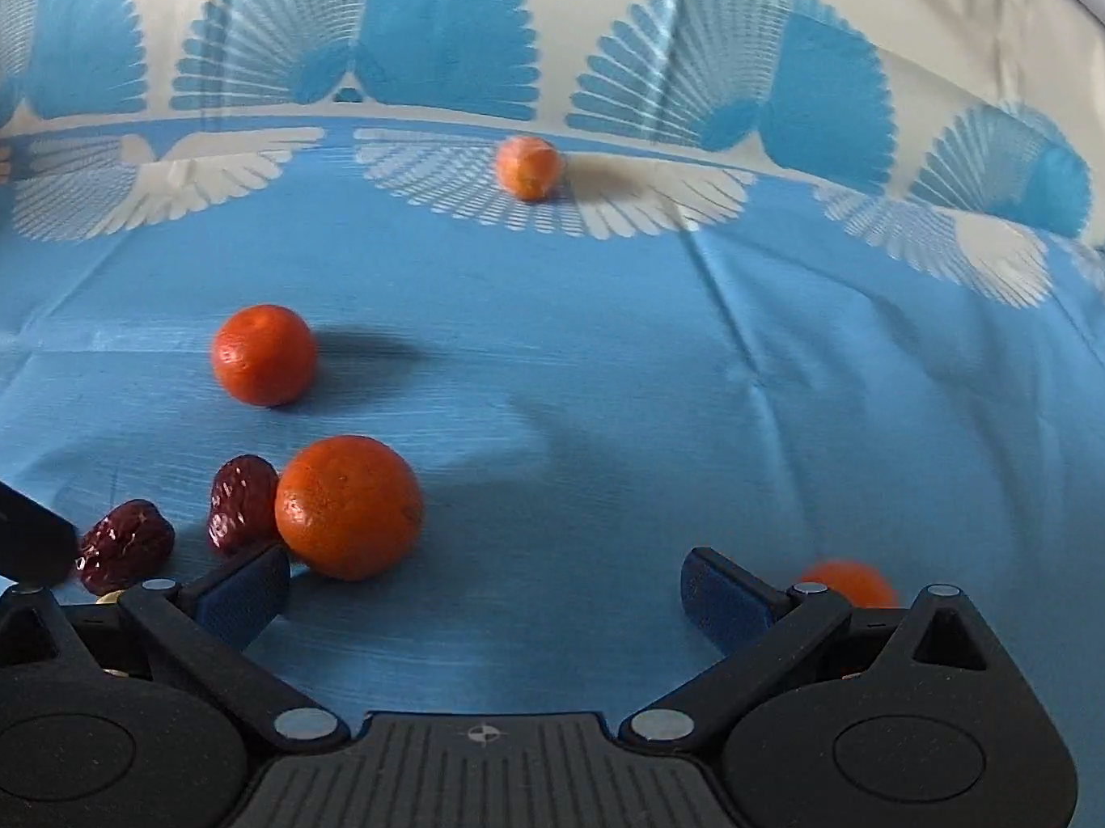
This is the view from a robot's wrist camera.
If the arm picks up objects in order from the left of the image to the right, which does it grab first, the dark fruit at (124,549) or the large orange at (349,501)?
the dark fruit
Would the dark fruit at (124,549) have to move rightward in the picture to reach its centre?
yes
If you cut the photo in half but wanted to keep the large orange at (349,501), which half would you throw away, right or left?
right
